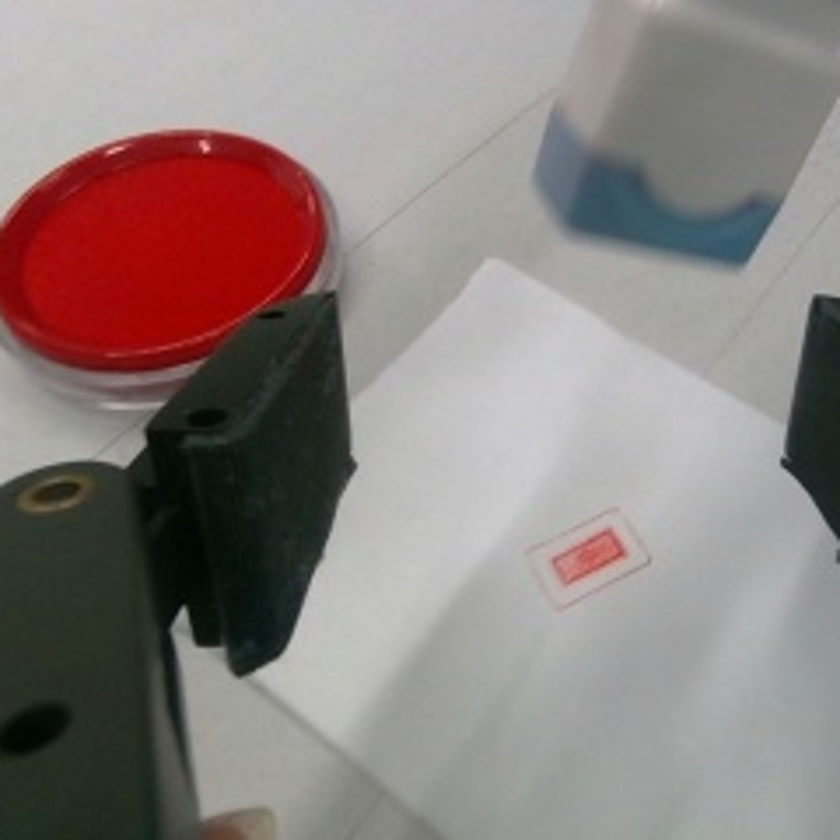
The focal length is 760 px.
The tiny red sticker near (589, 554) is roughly 1.2cm across.
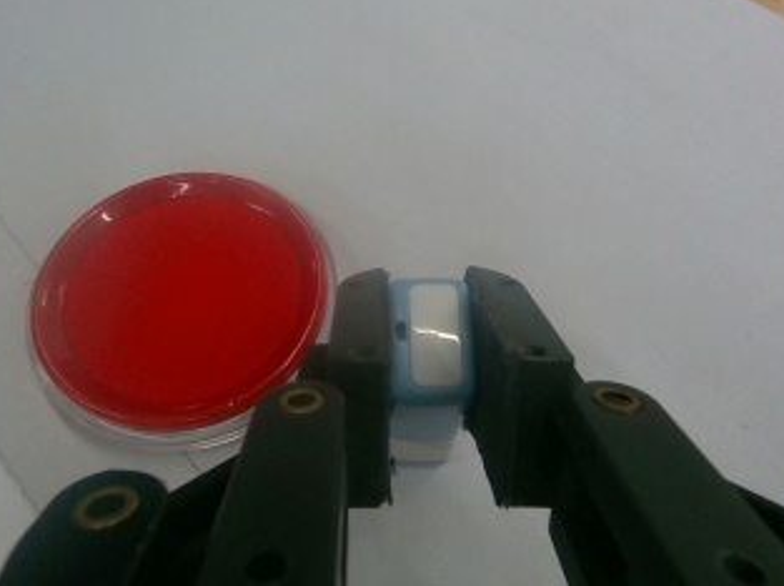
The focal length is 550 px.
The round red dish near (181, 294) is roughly 7.4cm across.
